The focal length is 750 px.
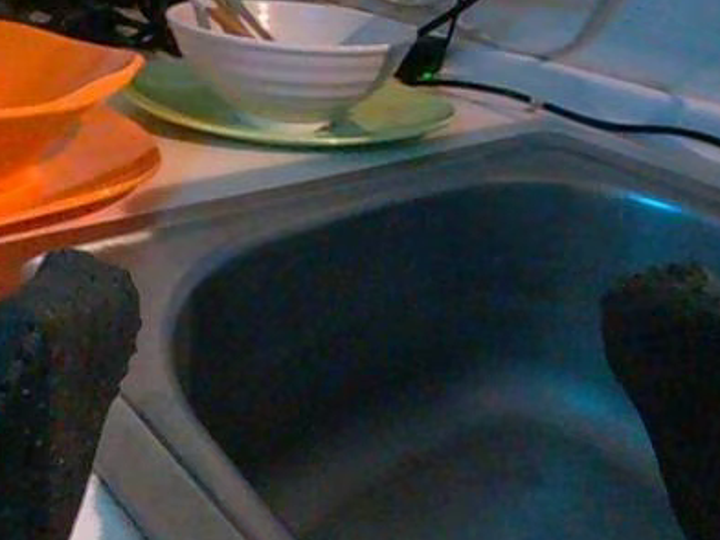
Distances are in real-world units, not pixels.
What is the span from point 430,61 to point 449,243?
250mm

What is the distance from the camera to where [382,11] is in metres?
0.68

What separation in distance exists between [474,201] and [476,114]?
0.14 metres

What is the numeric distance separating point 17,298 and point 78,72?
33.1cm

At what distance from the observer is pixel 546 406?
49.1 cm

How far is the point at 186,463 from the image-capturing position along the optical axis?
8.18 inches

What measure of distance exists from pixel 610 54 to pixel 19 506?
54.7cm

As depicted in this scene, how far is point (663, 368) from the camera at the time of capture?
91mm

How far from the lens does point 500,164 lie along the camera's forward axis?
466mm

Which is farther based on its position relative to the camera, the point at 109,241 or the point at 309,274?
the point at 309,274

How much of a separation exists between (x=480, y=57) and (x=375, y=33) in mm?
146

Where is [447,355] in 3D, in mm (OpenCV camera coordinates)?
(54, 53, 472)

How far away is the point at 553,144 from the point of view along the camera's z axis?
1.656 ft

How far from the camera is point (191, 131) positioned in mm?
447

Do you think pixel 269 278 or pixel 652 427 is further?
pixel 269 278

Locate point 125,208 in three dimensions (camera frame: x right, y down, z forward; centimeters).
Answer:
(-11.1, -2.9, 34.3)

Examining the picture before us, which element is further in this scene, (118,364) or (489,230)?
(489,230)

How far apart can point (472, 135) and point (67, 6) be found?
0.36 m

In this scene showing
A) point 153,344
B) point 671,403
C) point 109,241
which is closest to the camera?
point 671,403

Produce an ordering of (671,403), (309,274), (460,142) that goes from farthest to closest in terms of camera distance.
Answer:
(460,142)
(309,274)
(671,403)

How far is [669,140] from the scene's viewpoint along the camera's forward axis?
0.52 m

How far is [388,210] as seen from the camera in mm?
400

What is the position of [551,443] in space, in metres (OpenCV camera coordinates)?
(0.121, 0.109, 0.479)
